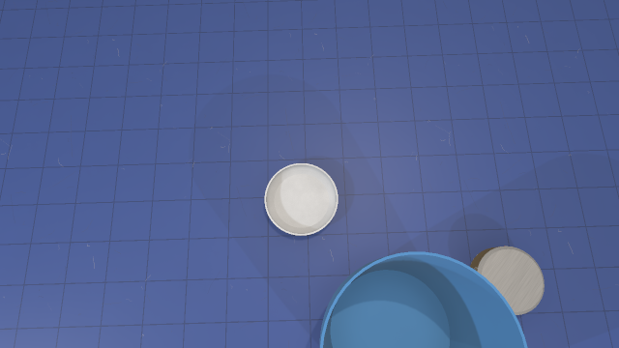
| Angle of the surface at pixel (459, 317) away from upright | 9° |
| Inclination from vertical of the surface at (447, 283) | 7° |
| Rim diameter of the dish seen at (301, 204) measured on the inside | 9.8 centimeters |
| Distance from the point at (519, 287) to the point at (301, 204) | 30.1 centimeters |
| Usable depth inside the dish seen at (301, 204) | 1.4 centimeters |
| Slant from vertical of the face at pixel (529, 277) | 90° |
